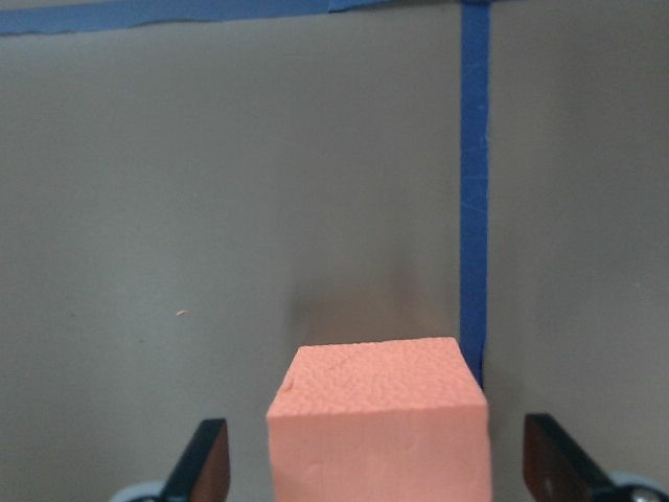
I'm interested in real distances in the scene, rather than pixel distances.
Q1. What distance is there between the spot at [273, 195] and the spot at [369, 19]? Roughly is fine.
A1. ~3 in

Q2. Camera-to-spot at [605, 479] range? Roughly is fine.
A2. ~4 in

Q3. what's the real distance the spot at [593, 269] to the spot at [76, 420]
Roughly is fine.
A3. ~8 in

